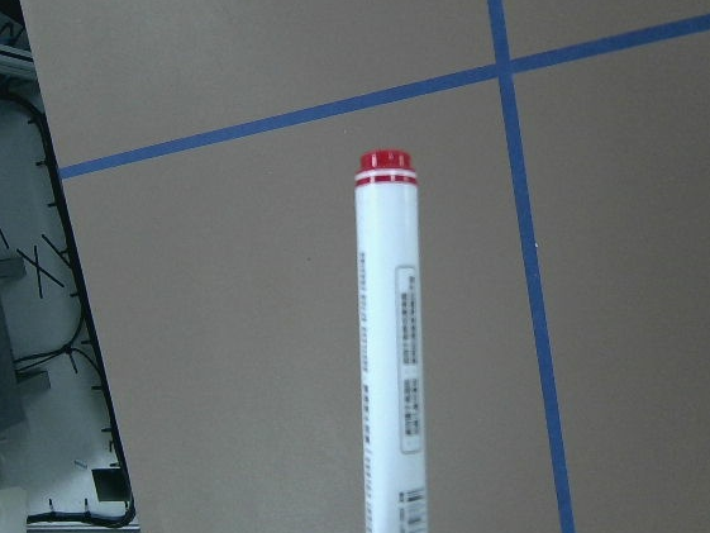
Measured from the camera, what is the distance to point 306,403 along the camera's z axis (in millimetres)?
504

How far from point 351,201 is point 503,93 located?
138 millimetres

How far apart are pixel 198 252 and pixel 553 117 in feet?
1.01

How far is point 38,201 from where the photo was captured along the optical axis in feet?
4.57

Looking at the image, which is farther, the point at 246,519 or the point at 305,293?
the point at 246,519

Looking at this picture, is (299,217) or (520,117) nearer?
(520,117)

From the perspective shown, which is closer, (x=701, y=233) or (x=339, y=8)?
(x=701, y=233)

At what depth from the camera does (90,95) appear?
51.7 cm

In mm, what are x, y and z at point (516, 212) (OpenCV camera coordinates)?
(119, -40, 434)

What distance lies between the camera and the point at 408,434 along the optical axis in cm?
13.3

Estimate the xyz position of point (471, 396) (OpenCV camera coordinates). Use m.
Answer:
(0.092, 0.103, 0.463)

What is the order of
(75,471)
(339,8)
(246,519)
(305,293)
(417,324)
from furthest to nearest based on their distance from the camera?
(75,471) → (246,519) → (305,293) → (339,8) → (417,324)

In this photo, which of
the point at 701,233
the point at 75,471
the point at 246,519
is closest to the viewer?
the point at 701,233

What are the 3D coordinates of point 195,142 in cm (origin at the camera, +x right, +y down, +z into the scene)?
(-13.4, -10.4, 49.7)

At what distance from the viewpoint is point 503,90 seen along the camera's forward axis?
16.69 inches

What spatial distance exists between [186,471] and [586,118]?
1.498 feet

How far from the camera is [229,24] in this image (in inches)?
18.65

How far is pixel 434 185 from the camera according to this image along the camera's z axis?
44.8cm

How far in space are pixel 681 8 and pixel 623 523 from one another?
1.214ft

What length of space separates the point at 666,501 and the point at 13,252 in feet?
4.85

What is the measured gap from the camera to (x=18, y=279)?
4.727 ft

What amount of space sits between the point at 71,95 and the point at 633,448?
548 millimetres

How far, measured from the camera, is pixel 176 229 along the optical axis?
1.689 ft
